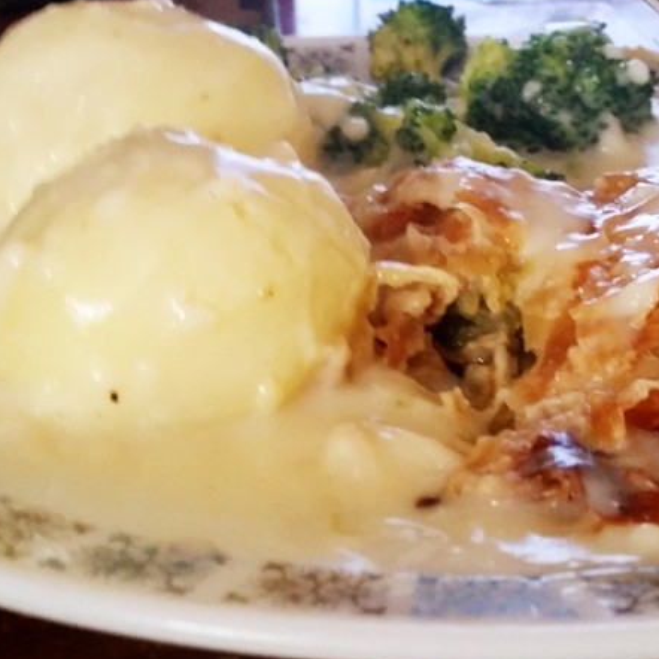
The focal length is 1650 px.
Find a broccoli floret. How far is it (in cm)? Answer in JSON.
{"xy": [555, 90], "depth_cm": 37.2}
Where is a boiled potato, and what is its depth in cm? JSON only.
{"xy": [173, 284], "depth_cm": 25.6}
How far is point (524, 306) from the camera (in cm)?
28.2
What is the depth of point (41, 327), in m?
0.258
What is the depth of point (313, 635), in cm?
20.6
